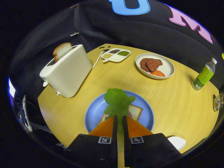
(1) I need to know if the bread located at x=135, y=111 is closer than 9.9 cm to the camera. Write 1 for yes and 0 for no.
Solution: 0
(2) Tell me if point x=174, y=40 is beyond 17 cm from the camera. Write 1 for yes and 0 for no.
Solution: 1
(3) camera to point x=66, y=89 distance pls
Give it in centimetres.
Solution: 25.5 cm
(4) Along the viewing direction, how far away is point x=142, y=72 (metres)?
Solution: 0.300 m
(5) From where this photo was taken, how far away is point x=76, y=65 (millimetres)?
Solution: 273 mm
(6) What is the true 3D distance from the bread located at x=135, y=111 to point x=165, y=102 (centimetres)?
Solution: 12.1 cm
